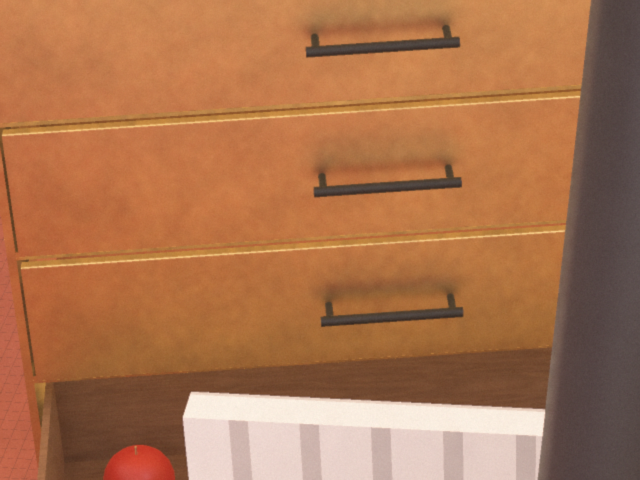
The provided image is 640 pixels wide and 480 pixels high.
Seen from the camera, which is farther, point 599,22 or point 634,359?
point 634,359

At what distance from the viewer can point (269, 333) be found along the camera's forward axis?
2.313 metres

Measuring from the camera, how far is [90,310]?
2.285m

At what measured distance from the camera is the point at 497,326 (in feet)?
7.626

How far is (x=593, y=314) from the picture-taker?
0.665m

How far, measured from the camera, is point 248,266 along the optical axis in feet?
7.435

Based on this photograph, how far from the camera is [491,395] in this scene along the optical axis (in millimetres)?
2444

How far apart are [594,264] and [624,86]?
0.211 feet

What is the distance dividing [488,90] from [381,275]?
23.9cm

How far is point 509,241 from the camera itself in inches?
89.27

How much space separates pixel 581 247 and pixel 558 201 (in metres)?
1.594

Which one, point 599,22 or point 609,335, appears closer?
point 599,22

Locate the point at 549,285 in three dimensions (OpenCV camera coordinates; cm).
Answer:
(24.1, 4.8, 230.0)

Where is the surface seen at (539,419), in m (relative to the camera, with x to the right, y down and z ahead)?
(0.101, 0.082, 1.003)

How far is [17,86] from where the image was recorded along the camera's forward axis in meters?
2.139

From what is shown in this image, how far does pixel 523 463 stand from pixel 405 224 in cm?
125.2

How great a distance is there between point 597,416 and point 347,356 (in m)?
1.656

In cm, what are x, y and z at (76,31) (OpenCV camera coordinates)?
(-23.5, -20.1, 211.0)

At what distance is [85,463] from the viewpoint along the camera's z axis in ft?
8.068

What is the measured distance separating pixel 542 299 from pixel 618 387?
1.644 m
